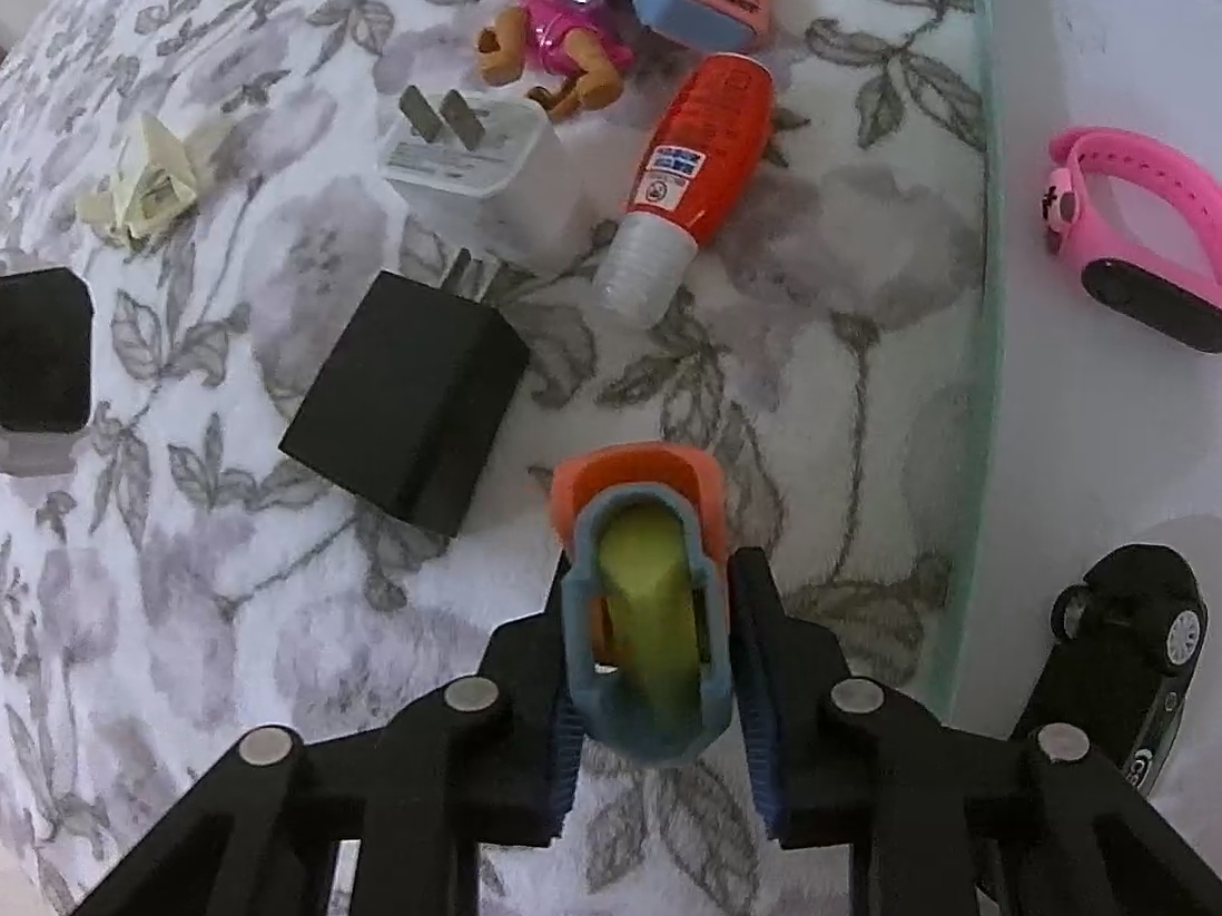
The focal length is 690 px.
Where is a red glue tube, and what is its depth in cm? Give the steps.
Location: (707, 146)
Edges: (641, 164), (728, 212)
Size in the image = sqrt((728 - 641)^2 + (212 - 164)^2) = 99 px
True size: about 2.4 cm
Depth = focal length * true size / size in the image = 690 * 2.4 / 99 = 16.7 cm
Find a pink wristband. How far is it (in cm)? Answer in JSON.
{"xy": [1208, 312], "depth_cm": 11.6}
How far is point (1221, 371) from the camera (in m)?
0.128
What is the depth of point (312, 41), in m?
0.237
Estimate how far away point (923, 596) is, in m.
0.134
